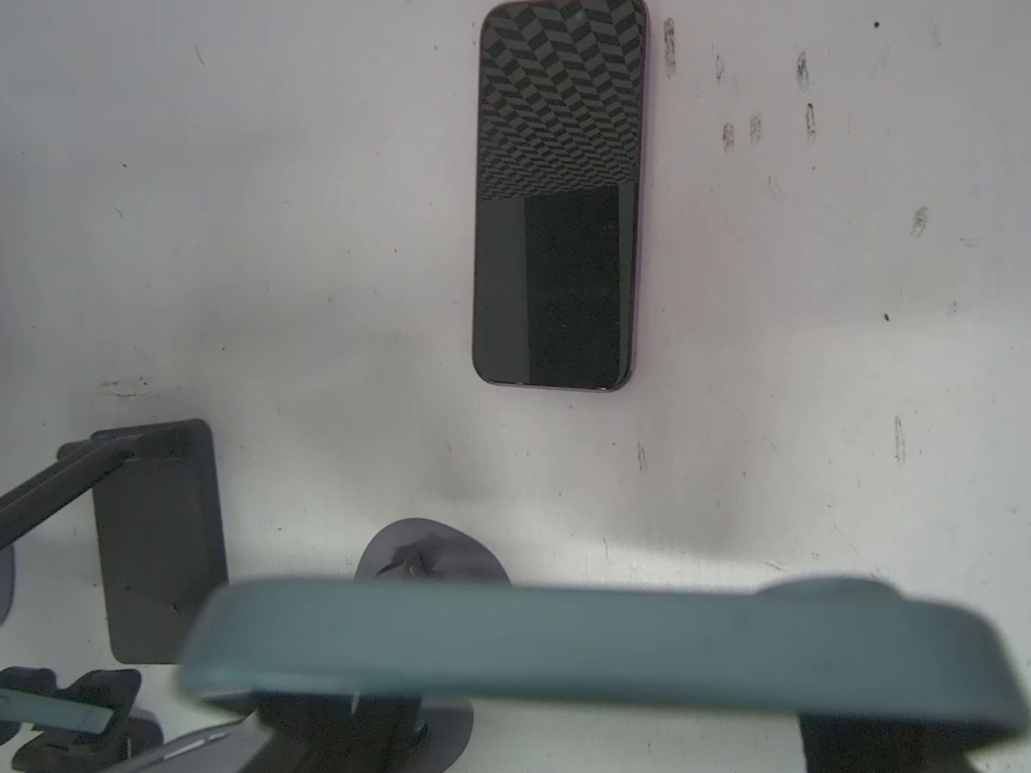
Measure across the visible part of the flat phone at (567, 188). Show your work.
Real size ≈ 7.0 cm
Edge pixels: (476, 185), (639, 191)
Size in the image = √((639 - 476)² + (191 - 185)²) = 163 px
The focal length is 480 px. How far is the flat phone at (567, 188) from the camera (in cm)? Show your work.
Distance = focal length · real size / size in the image = 480 · 7.0 / 163 = 20.6 cm
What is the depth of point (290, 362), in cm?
23.9
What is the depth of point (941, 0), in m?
0.180
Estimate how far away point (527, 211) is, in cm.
20.5
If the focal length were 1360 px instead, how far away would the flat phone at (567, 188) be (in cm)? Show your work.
Distance = focal length · real size / size in the image = 1360 · 7.0 / 163 = 58.4 cm
